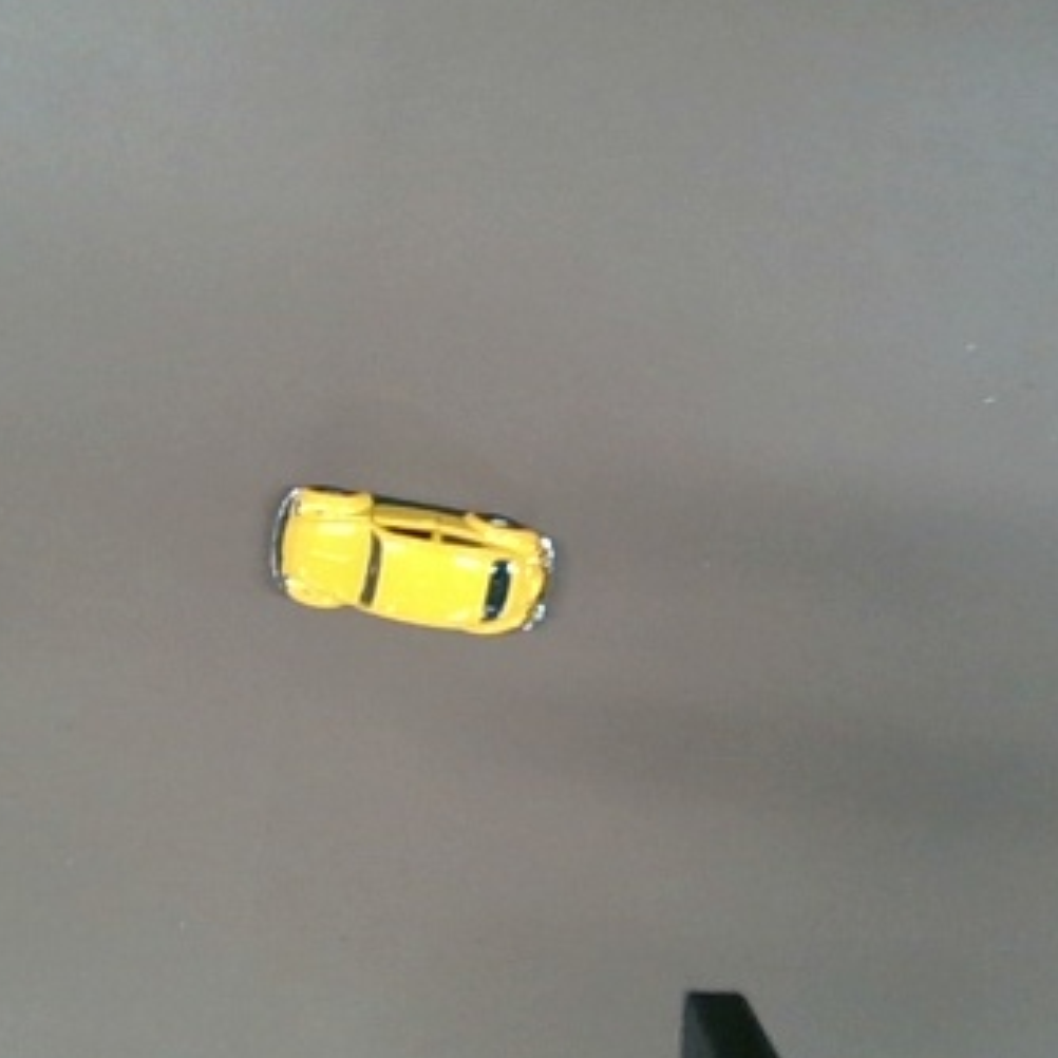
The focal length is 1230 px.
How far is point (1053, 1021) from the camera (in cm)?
55.9
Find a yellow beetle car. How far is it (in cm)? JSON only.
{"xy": [416, 565], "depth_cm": 47.0}
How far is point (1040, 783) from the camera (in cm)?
52.6
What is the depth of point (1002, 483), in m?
0.489
